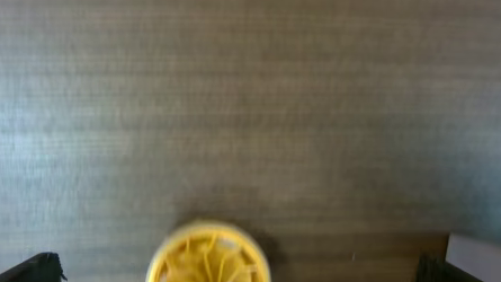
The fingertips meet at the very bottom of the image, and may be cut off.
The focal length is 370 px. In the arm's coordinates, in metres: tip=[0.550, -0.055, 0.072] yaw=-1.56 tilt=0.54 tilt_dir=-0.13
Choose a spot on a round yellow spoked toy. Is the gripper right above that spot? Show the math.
Round yellow spoked toy: at (209, 276)
Going straight down, the gripper lands at: (225, 234)
Gap right in the image ≈ -0.006 m
Gap up in the image ≈ -0.016 m
Image right, in the arm's axes = (cos(yaw), sin(yaw)) = (cos(-1.56), sin(-1.56)) = (0.011, -1.000)
Image up, in the arm's axes = (-sin(yaw), cos(yaw)) = (1.000, 0.011)
Move = gap right * image right + gap up * image up = -0.006 * (0.011, -1.000) + (-0.016) * (1.000, 0.011) = (-0.016, 0.006) m
Target = tip + move = (0.550, -0.055) + (-0.016, 0.006) = (0.534, -0.049) m
Length of the move = sqrt((-0.016)^2 + 0.006^2) = 0.017 m
Lined up (within 0.02 m)? 0.017 < 0.02, so yes
